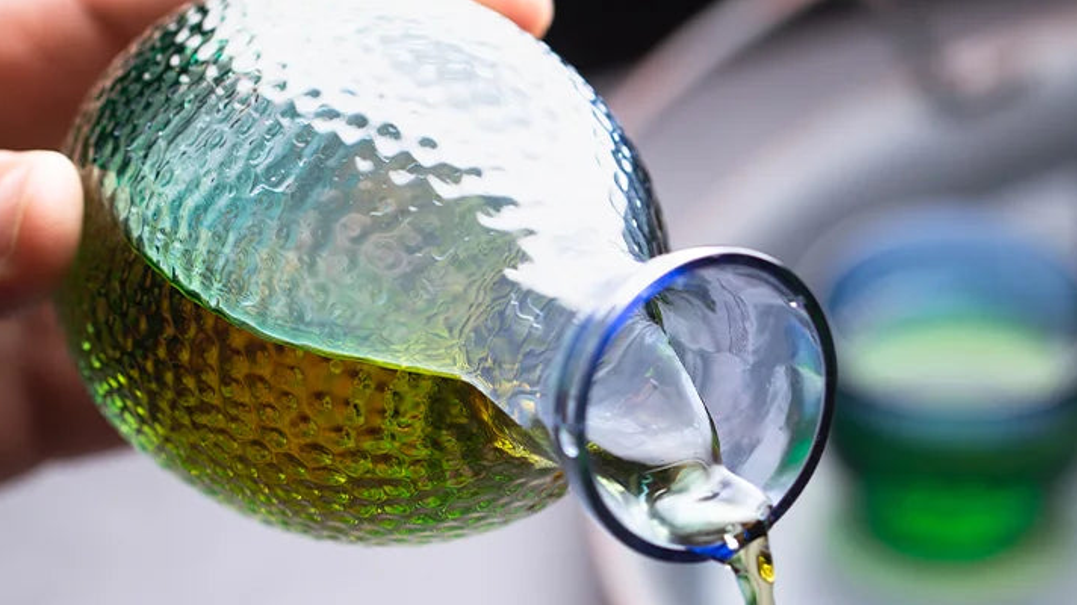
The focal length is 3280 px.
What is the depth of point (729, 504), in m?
0.394
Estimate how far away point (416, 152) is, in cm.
41.2
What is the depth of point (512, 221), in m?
0.405
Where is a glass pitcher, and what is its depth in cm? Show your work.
Pixel: (419, 279)
Endpoints: (76, 127), (817, 454)
Size in the image = sqrt((817 - 76)^2 + (454 - 127)^2) = 810 px
Real size ≈ 10.2 cm
Distance from the camera = focal length * real size / size in the image = 3280 * 10.2 / 810 = 41.3 cm
